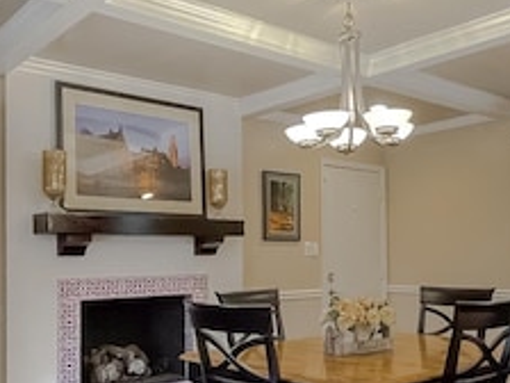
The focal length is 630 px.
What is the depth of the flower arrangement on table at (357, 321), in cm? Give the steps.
Edges: (322, 324), (392, 324)
Actual size ≈ 30.7 cm
Size in the image = 392 - 322 = 70 px
Depth = focal length * actual size / size in the image = 630 * 30.7 / 70 = 276.3 cm
